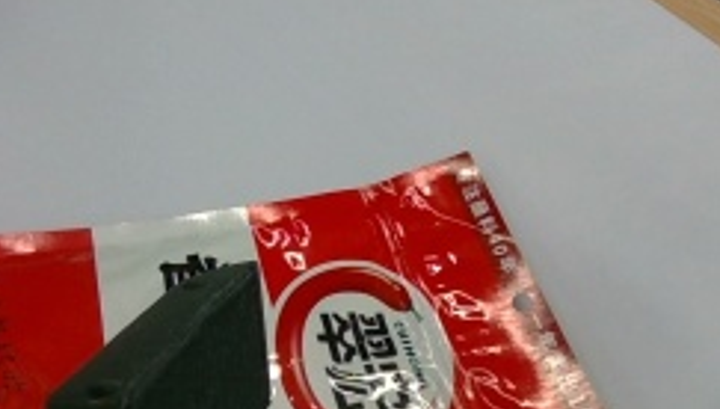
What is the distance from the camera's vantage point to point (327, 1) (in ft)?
1.220

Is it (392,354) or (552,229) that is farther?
(552,229)

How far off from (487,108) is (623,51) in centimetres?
10.8

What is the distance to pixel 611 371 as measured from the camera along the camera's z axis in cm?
24.4

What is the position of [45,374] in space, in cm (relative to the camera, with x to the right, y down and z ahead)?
(-9.5, 5.3, 21.1)

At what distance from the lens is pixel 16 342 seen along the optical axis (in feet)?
0.707

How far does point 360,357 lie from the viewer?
0.779 feet

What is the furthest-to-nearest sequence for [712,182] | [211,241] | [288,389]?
1. [712,182]
2. [211,241]
3. [288,389]

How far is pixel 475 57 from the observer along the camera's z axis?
35.6cm

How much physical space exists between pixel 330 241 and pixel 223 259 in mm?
42

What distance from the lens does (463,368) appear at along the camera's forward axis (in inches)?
9.17

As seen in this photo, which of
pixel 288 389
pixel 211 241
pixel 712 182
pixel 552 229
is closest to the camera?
pixel 288 389

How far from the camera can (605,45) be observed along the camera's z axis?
37.4 cm

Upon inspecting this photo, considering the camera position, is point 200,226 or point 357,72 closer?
point 200,226

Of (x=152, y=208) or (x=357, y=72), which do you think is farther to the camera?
(x=357, y=72)

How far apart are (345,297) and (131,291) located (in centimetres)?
7.5

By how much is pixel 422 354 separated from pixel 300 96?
14.7cm

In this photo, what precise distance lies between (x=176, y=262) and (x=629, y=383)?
0.182 meters

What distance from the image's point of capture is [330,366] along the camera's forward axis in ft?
0.770

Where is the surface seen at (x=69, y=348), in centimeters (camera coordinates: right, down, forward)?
(-9.0, 4.6, 21.7)

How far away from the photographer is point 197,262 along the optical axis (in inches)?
10.00

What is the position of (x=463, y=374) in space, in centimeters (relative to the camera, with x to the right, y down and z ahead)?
(3.8, 6.3, 23.1)

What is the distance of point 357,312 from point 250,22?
0.180 meters
